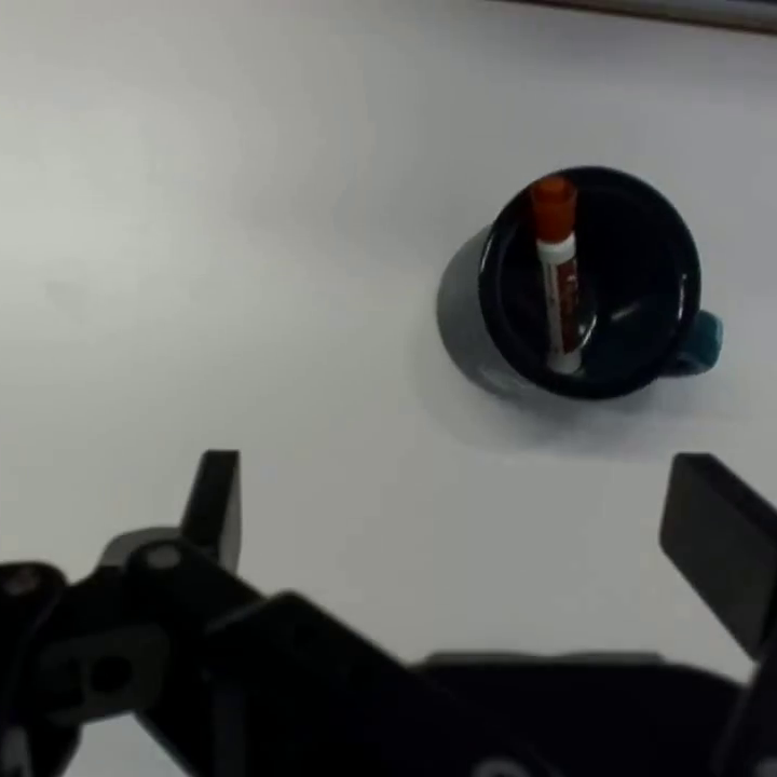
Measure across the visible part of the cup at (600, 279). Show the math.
Real span ≈ 12.4 cm
Edges: (439, 325), (696, 253)
Span in the image = √((696 - 439)² + (325 - 253)²) = 267 px
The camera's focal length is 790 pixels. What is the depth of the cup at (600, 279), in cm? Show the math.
Depth = focal length · real span / span in the image = 790 · 12.4 / 267 = 36.7 cm
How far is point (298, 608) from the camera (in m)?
0.097
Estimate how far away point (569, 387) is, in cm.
35.6
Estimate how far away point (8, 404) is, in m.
0.416
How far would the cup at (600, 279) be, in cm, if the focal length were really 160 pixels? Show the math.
Depth = focal length · real span / span in the image = 160 · 12.4 / 267 = 7.4 cm
